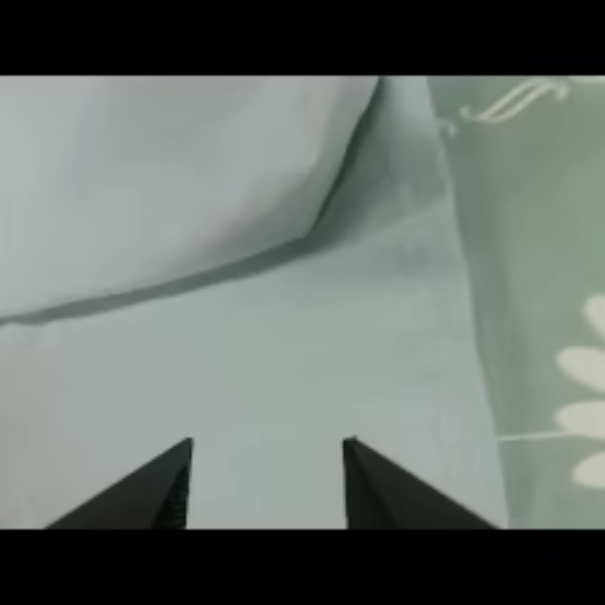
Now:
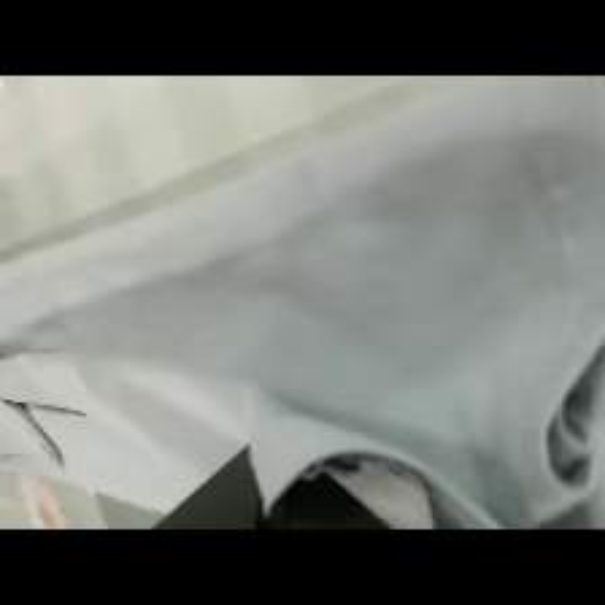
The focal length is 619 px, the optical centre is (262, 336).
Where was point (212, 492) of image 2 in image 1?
on the gripper
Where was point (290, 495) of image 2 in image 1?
on the gripper
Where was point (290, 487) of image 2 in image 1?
on the gripper
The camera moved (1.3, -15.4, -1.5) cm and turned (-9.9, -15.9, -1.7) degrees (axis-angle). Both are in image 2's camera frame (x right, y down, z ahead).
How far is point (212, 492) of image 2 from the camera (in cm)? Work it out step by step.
Match in image 1: it moves with the camera, so can't triangulate
Depth ≈ 14.9 cm
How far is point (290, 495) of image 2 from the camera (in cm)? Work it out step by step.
Match in image 1: it moves with the camera, so can't triangulate
Depth ≈ 15.1 cm
